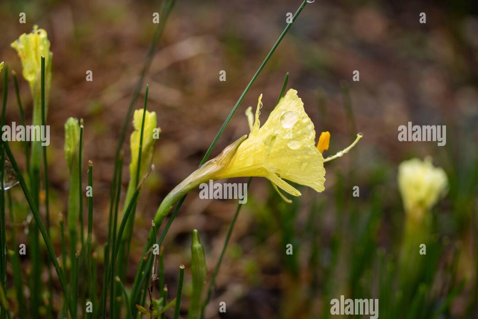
Along whichever side is longest, how long is the daffodil trumpet located at (267, 154)?
Based on the photo, the length of the daffodil trumpet located at (267, 154) is estimated at 4.8 cm.
What's the grasp width for the daffodil trumpet located at (267, 154)?
The daffodil trumpet located at (267, 154) has a width of 2.2 cm.
Need depth of the daffodil trumpet located at (267, 154) from the camera.
The camera is separated from the daffodil trumpet located at (267, 154) by 16.6 cm.
